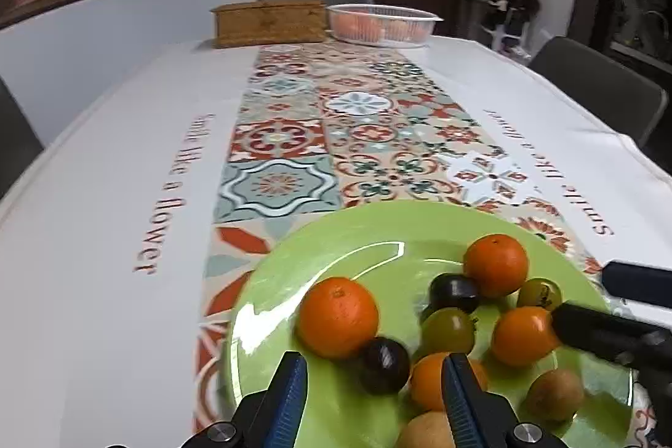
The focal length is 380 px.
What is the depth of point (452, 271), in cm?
23.5
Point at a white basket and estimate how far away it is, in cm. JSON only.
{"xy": [363, 23], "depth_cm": 68.7}
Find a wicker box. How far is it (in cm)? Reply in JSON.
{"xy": [287, 21], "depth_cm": 68.5}
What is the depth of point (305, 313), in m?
0.173
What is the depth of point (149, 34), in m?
1.268
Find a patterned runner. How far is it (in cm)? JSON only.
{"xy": [339, 124], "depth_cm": 39.9}
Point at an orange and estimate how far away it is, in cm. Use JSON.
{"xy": [339, 312], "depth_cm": 17.0}
